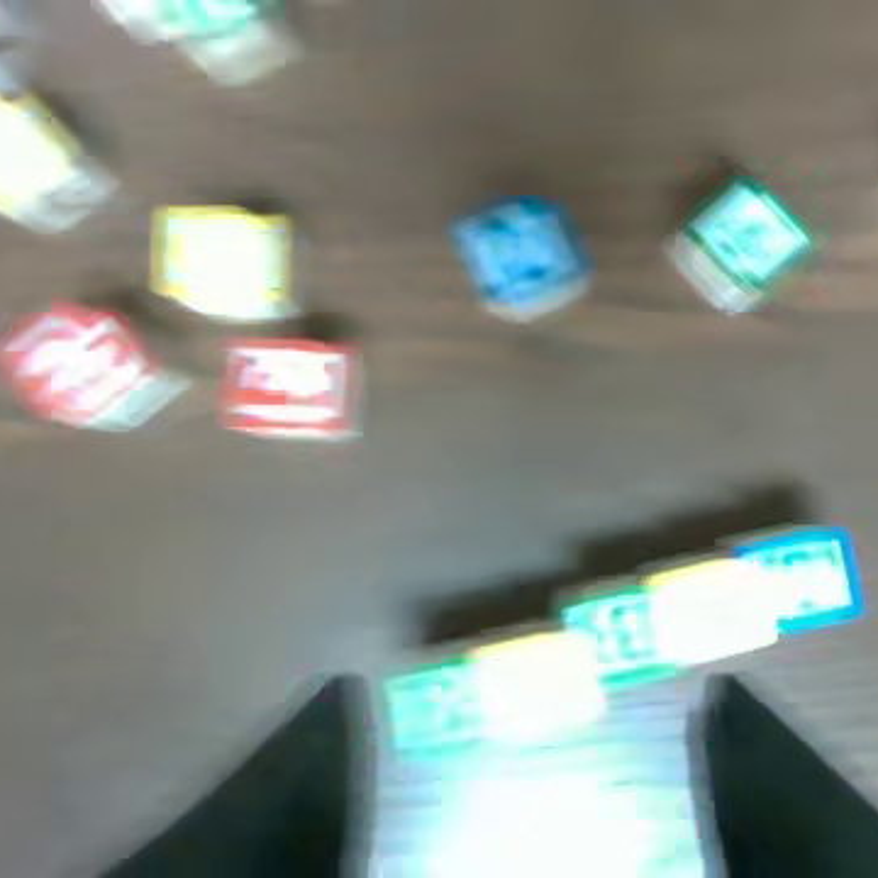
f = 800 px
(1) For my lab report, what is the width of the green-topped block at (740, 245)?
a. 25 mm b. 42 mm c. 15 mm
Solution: b. 42 mm
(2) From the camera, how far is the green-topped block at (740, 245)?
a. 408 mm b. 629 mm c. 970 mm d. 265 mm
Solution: d. 265 mm
